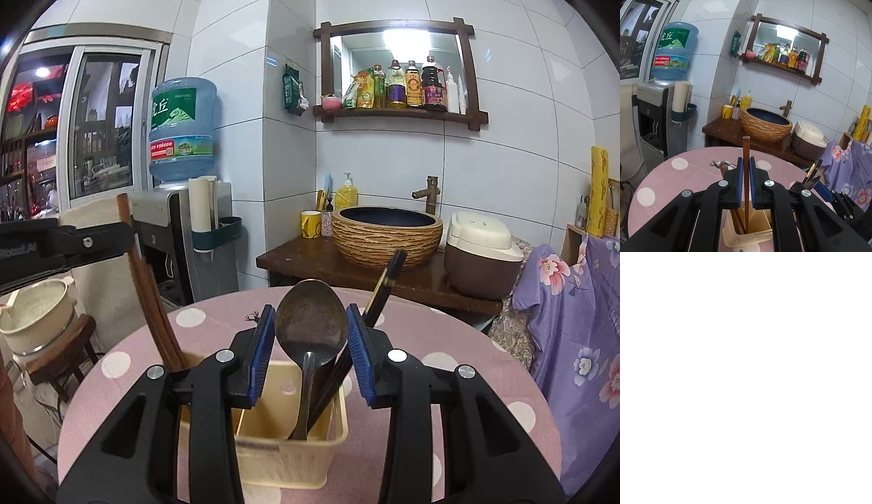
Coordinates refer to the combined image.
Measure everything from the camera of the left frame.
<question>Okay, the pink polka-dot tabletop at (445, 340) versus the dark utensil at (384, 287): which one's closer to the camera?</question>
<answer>The dark utensil</answer>
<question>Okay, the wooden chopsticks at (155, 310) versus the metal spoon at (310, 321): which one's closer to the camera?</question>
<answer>The metal spoon</answer>
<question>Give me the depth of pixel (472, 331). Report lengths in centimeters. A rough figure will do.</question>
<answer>39 centimeters</answer>
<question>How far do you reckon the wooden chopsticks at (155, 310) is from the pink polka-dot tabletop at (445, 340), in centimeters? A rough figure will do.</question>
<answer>46 centimeters</answer>
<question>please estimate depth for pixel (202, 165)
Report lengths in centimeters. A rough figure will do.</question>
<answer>75 centimeters</answer>
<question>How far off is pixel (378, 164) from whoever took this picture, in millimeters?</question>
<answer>960 millimeters</answer>
